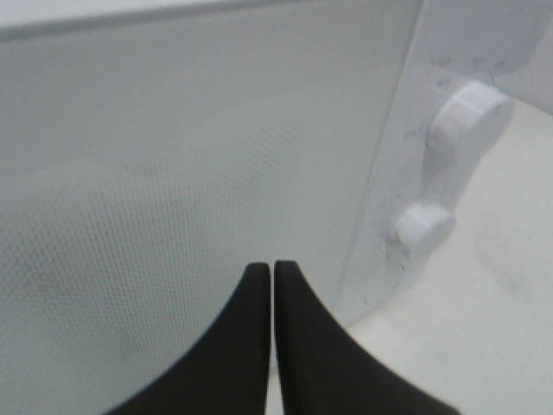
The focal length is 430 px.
direct distance the surface at (138, 181)–the surface at (270, 134)	44 millimeters
the surface at (138, 181) camera distance	122 millimeters
the surface at (270, 134) or the surface at (345, 372) farther away	the surface at (270, 134)
camera-to-surface at (423, 330) distance	328 millimeters
